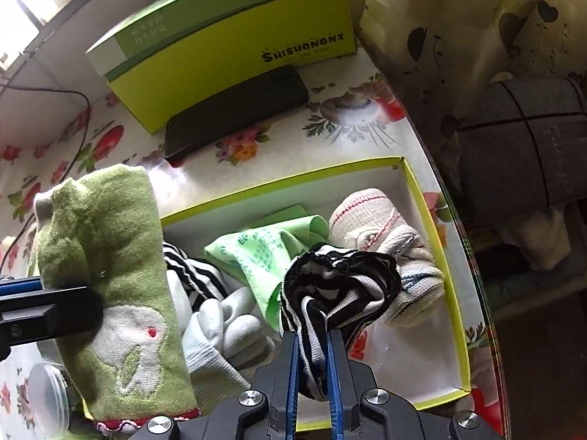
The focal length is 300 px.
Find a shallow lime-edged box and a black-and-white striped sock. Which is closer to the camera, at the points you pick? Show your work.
Shallow lime-edged box: at (422, 362), depth ≈ 16.6 cm
Black-and-white striped sock: at (331, 287), depth ≈ 12.3 cm
Depths: 12.3 < 16.6
Closer to the camera: black-and-white striped sock
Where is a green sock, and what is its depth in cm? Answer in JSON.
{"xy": [99, 235], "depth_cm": 9.4}
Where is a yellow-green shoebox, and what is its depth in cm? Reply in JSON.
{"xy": [305, 28], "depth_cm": 23.9}
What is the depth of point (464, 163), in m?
0.390
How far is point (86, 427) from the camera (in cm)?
18.7
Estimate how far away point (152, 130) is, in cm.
30.6
